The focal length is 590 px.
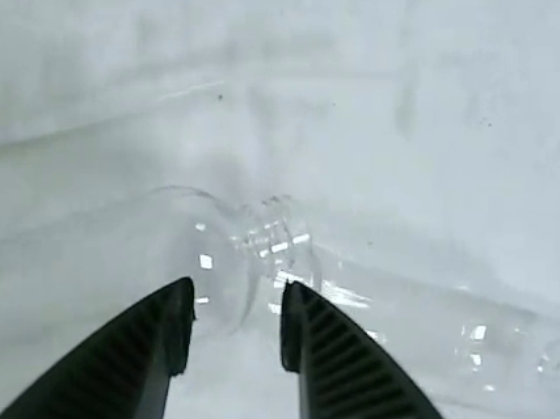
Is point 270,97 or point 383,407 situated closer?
point 383,407

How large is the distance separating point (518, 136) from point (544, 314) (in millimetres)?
65

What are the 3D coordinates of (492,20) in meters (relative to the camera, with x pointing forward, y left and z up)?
(0.206, -0.070, 0.063)

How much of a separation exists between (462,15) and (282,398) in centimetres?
14.0

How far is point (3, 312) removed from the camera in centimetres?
16.3

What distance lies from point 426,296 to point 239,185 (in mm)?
76

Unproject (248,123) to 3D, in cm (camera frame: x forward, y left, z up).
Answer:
(18.1, 1.0, 2.6)

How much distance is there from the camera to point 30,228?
165 millimetres

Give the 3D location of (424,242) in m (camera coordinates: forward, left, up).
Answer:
(0.202, -0.048, -0.011)

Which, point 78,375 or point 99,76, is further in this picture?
point 99,76

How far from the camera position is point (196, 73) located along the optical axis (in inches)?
6.90

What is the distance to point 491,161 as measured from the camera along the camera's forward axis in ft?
0.69

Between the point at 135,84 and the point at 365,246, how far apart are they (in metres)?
0.09

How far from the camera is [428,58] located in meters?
0.20

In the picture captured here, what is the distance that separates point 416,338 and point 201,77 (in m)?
0.11

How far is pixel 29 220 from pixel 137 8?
0.07m

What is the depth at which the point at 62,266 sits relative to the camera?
0.17 m

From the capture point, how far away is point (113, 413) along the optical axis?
0.10 meters

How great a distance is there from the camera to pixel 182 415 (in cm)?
18.6

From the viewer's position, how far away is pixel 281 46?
182mm
